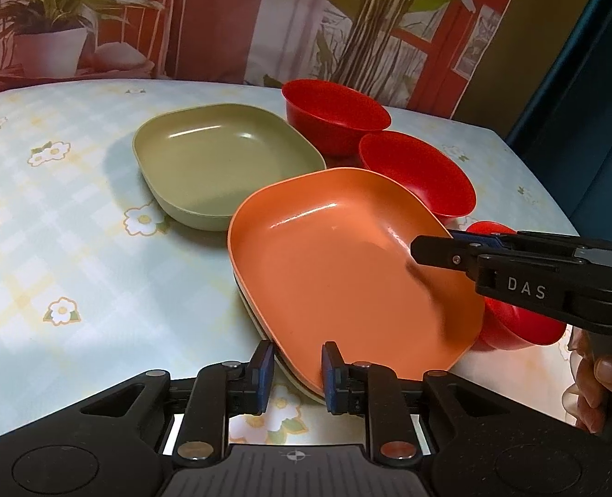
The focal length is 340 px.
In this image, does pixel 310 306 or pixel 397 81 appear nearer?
pixel 310 306

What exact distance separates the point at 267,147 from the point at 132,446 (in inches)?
11.91

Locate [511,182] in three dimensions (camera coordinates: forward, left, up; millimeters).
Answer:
(467, -322, 108)

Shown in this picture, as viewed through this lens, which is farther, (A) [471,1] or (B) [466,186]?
(A) [471,1]

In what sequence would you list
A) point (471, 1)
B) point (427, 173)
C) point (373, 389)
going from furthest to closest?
point (471, 1) > point (427, 173) > point (373, 389)

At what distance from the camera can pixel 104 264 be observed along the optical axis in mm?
208

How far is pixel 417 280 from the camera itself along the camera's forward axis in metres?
0.217

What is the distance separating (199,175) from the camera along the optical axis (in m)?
0.280

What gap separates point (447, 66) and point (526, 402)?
0.546 m

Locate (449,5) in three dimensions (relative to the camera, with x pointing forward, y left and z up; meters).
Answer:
(0.426, -0.236, 0.403)

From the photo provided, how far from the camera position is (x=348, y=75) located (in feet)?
1.735

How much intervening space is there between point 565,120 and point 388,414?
2.378ft

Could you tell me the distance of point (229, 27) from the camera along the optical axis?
0.438m

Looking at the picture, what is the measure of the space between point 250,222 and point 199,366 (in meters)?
0.089

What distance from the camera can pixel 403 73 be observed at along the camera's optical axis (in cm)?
52.3

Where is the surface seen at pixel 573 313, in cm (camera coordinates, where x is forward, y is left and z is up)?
(12.3, -12.5, -2.8)

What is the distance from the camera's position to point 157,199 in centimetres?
22.3

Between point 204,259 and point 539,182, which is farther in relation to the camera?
point 539,182

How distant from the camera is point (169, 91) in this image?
1.235 feet

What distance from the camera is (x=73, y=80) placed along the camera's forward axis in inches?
16.38

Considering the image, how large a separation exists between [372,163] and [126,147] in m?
0.235

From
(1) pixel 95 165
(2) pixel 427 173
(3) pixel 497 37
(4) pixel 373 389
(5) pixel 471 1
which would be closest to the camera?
(4) pixel 373 389

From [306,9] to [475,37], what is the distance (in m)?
0.298
